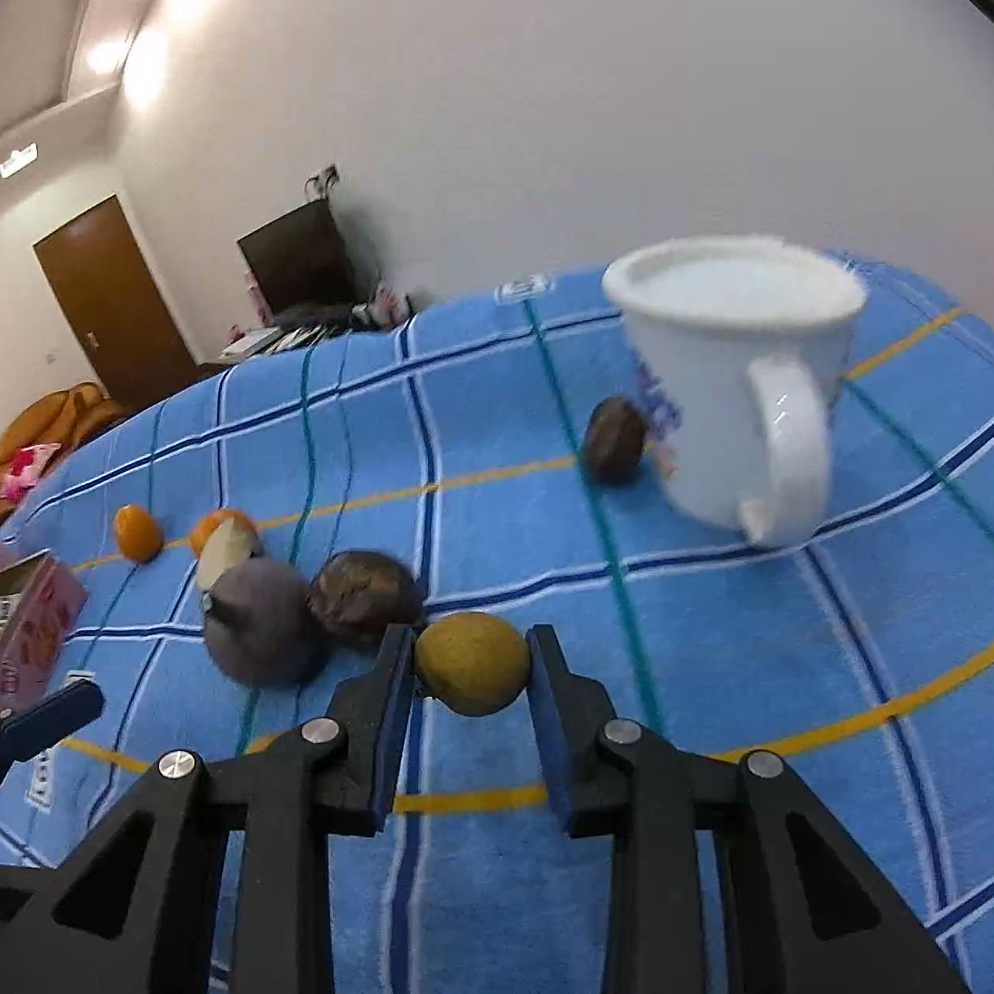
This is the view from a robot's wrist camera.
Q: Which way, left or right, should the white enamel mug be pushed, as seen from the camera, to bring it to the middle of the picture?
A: left
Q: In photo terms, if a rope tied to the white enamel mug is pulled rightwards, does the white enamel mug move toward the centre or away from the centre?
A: away from the centre
